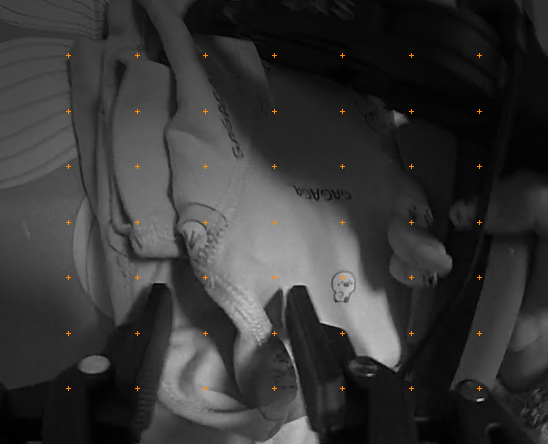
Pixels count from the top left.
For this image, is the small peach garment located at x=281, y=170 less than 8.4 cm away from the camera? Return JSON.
{"answer": false}
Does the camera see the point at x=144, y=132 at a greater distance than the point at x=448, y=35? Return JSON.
{"answer": true}
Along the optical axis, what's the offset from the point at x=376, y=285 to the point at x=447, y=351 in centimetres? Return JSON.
{"answer_cm": -3.2}
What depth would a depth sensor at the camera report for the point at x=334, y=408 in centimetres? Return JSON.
{"answer_cm": 7.3}
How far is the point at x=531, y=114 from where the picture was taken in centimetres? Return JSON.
{"answer_cm": 8.0}
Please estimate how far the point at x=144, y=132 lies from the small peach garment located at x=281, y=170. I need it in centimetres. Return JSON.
{"answer_cm": 5.6}
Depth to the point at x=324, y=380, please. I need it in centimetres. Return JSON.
{"answer_cm": 7.8}
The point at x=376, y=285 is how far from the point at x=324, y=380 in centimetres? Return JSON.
{"answer_cm": 8.0}
